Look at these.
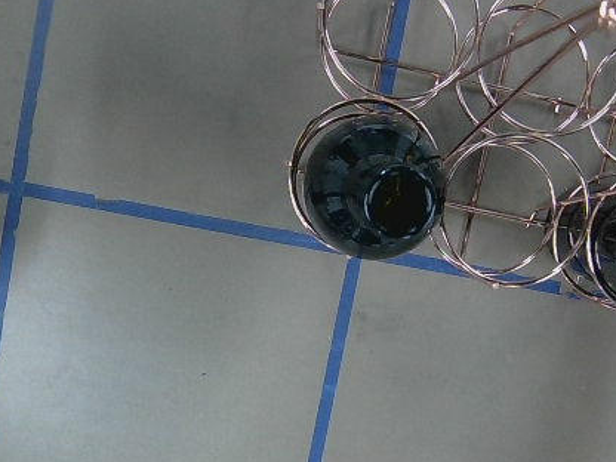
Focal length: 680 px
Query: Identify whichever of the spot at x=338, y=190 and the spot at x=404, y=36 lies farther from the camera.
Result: the spot at x=404, y=36
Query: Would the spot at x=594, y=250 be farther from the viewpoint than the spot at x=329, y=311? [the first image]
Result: no
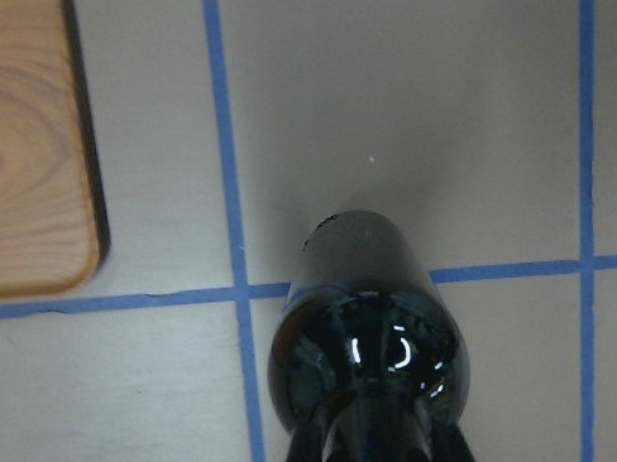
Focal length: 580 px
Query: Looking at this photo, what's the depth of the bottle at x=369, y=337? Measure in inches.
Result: 7.0 in
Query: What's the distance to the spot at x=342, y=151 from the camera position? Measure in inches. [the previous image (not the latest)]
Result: 13.0 in
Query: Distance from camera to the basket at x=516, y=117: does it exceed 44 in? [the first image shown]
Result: no
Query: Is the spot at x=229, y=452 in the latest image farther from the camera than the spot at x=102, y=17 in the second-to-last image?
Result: no
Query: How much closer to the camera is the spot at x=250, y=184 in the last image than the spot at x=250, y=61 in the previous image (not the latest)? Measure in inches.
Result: 3.8 in
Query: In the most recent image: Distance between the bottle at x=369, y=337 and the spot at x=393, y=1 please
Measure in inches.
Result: 10.7 in
